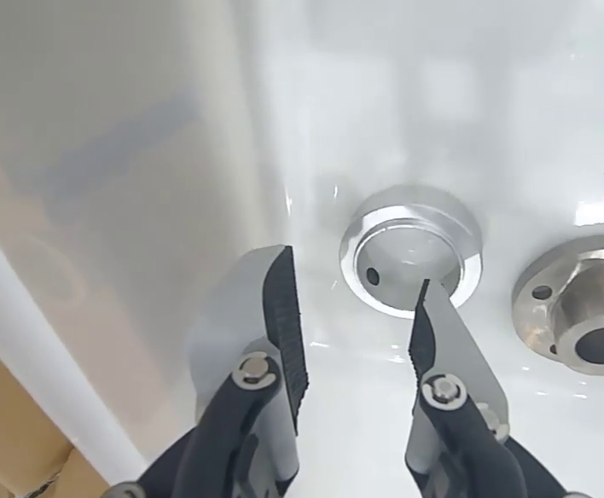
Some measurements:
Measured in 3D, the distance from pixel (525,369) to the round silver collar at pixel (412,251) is 8 cm.
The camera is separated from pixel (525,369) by 16 cm.
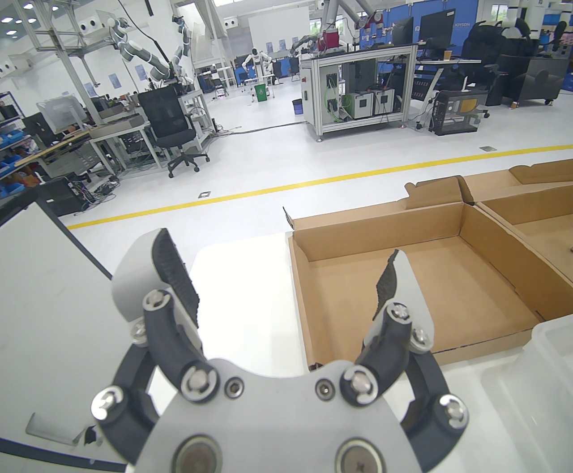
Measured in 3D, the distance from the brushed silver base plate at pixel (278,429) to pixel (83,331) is 56 cm.
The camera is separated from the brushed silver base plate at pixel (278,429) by 5 cm.
